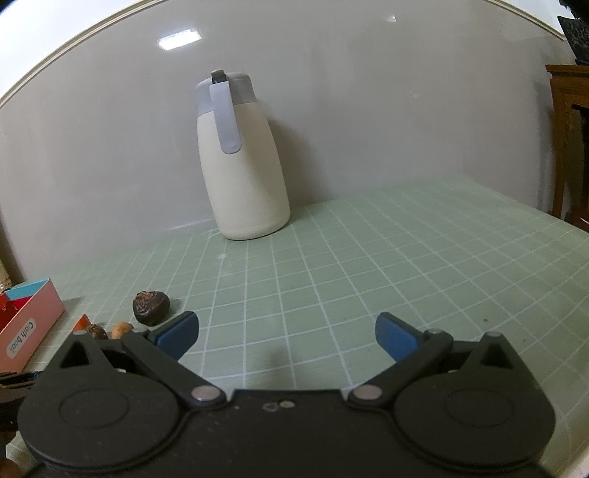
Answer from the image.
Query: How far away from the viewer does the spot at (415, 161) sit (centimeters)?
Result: 54.2
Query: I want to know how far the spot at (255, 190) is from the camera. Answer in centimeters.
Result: 40.8
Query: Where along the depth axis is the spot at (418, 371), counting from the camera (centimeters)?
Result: 6.3
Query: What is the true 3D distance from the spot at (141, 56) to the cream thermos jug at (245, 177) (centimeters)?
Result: 38.7
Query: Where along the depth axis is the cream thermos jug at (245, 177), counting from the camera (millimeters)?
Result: 395
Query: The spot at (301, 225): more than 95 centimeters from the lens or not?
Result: No.
